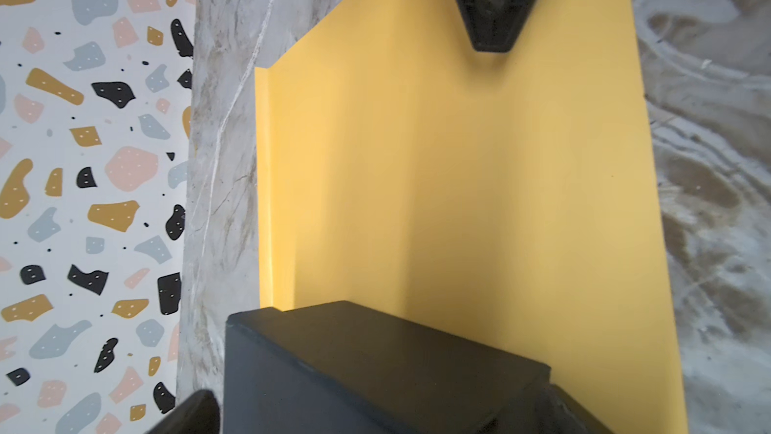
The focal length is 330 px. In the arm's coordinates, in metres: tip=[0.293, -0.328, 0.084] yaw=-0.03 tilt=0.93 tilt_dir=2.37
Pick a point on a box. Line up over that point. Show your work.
Box: at (372, 370)
Spot straight below the gripper: (378, 404)
Offset right in the picture ≈ -0.012 m
Offset up in the picture ≈ 0.005 m
Picture right, in the arm's axes = (cos(yaw), sin(yaw)) = (cos(-0.03), sin(-0.03)) = (1.000, -0.030)
Picture up, in the arm's axes = (-sin(yaw), cos(yaw)) = (0.030, 1.000)
Move = offset right * picture right + offset up * picture up = -0.012 * (1.000, -0.030) + 0.005 * (0.030, 1.000) = (-0.012, 0.005) m
Goal = tip + move = (0.293, -0.328) + (-0.012, 0.005) = (0.281, -0.323) m
Distance to move = sqrt((-0.012)^2 + 0.005^2) = 0.013 m
Lined up before the move (within 0.02 m)? 0.013 < 0.02, so yes
